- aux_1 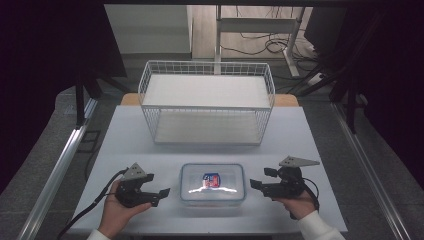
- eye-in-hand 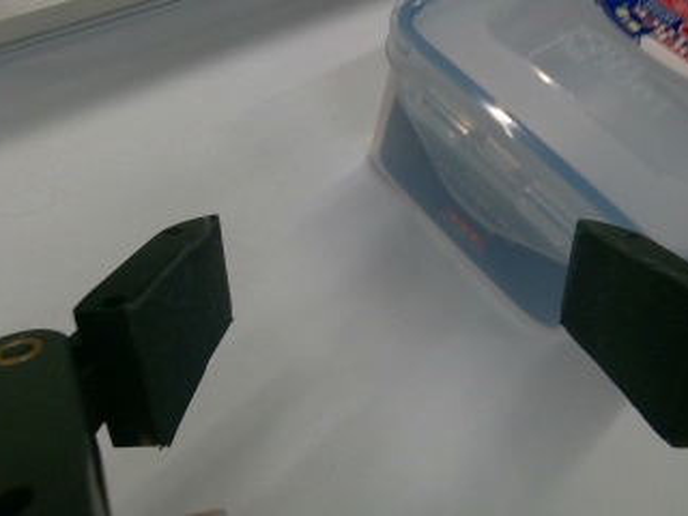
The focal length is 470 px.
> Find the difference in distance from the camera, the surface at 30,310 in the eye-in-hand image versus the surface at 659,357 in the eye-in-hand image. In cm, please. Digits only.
7.5
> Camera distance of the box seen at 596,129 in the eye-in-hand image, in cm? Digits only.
12.8
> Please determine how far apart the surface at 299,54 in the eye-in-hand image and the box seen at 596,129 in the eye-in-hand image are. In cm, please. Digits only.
15.0
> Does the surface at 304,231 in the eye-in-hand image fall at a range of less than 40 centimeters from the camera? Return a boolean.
True
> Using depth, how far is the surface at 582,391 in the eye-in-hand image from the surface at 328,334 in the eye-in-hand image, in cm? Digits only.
9.4
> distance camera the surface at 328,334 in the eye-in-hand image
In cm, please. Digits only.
16.1
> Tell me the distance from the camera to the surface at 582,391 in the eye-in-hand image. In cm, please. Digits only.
16.4
